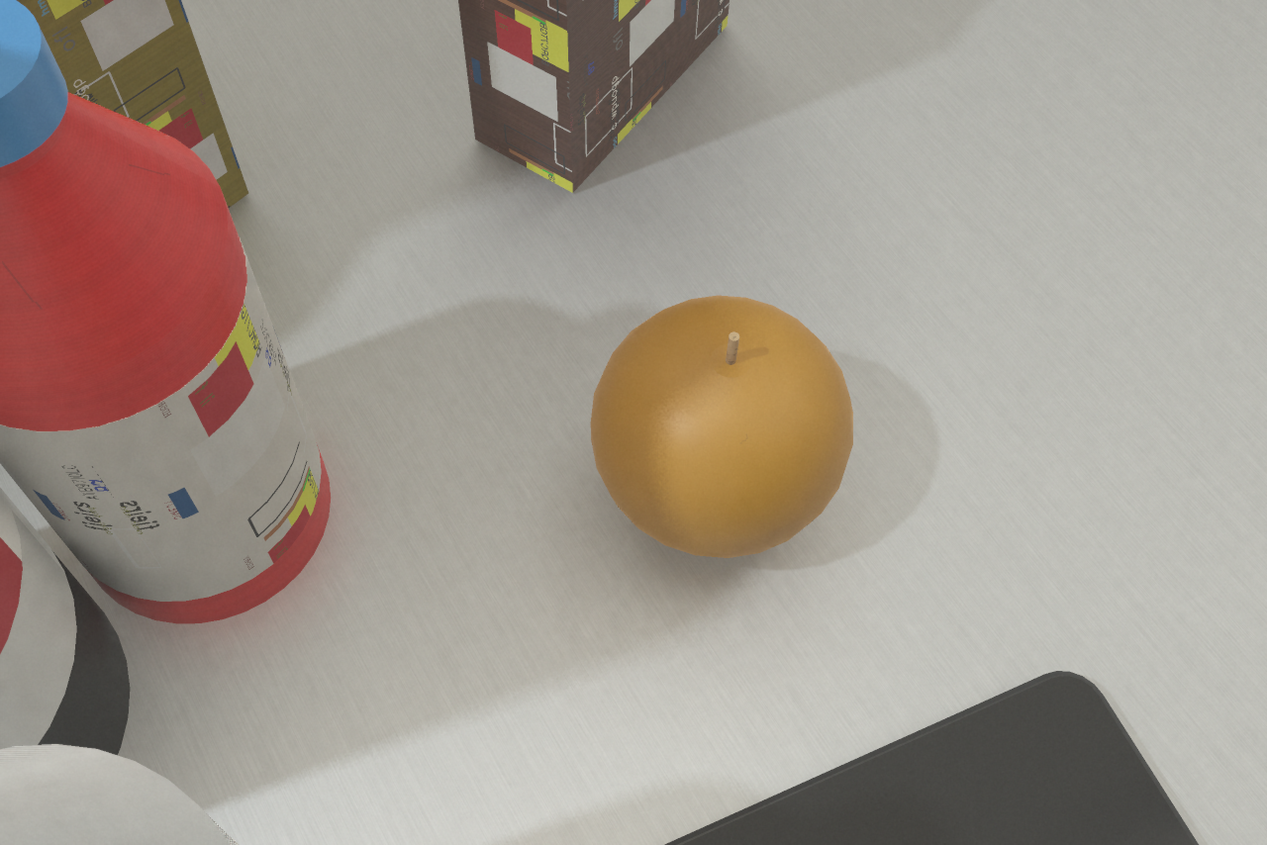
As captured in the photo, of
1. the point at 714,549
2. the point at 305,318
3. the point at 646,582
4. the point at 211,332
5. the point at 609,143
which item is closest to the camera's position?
the point at 211,332

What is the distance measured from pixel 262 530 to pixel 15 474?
0.06 metres

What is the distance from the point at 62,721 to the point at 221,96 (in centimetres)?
22.6

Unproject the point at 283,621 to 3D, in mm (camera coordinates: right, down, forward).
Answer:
(-91, 52, 350)

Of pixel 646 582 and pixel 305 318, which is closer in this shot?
pixel 646 582

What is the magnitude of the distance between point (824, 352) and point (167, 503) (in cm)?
15.8

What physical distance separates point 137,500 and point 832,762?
0.18 metres

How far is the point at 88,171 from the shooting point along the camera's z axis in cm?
24.1

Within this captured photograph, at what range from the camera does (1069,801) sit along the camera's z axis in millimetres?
321

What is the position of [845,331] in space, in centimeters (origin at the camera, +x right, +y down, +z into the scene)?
(6.3, -2.7, 40.0)

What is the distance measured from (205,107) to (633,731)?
213mm

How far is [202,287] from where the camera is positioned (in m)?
0.26

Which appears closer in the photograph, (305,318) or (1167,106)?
(305,318)

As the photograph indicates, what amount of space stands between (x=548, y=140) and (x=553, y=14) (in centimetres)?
5.2

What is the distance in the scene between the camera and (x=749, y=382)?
0.32 meters

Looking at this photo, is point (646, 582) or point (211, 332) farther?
point (646, 582)

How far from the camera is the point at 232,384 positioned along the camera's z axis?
0.28 meters

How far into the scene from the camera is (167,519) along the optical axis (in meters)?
0.30

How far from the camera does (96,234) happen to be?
0.24m

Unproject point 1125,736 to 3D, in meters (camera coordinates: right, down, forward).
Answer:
(0.121, 0.077, 0.330)

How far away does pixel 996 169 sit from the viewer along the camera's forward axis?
0.43 m

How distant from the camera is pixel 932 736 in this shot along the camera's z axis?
329 millimetres

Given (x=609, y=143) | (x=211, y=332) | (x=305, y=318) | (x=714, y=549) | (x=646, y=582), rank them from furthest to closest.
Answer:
(x=609, y=143)
(x=305, y=318)
(x=646, y=582)
(x=714, y=549)
(x=211, y=332)
